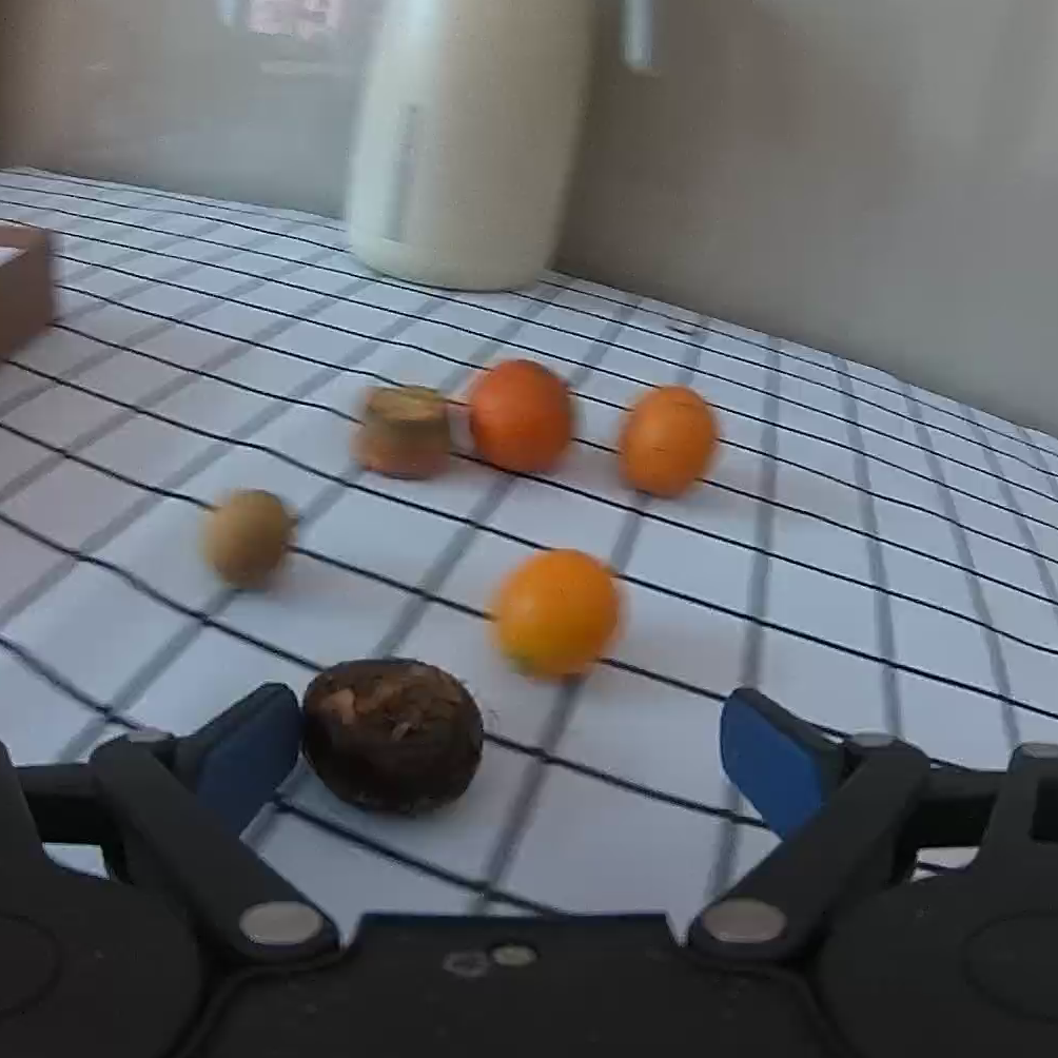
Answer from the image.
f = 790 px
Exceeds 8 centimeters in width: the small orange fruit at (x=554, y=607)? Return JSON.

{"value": false}

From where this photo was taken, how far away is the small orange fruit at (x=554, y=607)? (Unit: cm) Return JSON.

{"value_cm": 18.7}

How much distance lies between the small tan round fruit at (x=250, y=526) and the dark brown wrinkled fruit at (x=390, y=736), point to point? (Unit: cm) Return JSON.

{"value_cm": 8.7}

